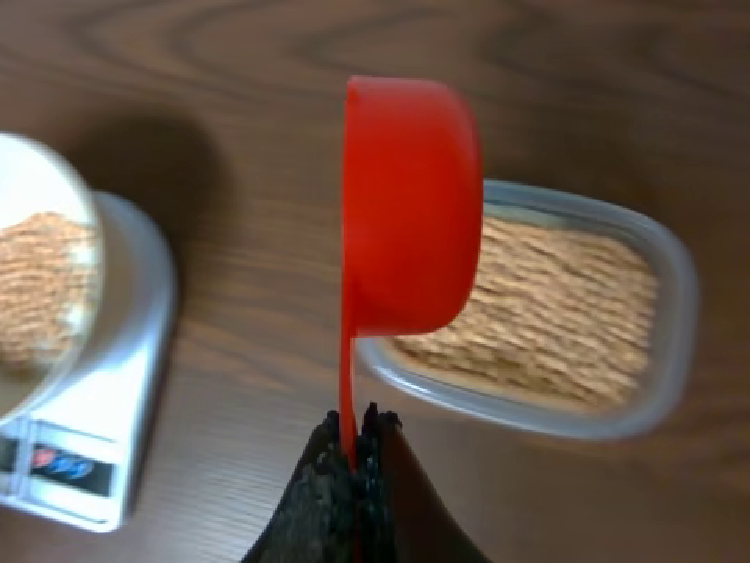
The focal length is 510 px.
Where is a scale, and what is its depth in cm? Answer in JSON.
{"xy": [53, 463], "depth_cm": 33.8}
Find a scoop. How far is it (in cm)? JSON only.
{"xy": [411, 224], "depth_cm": 9.4}
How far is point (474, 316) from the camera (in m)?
0.275
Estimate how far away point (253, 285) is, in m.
0.352
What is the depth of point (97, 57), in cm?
40.0
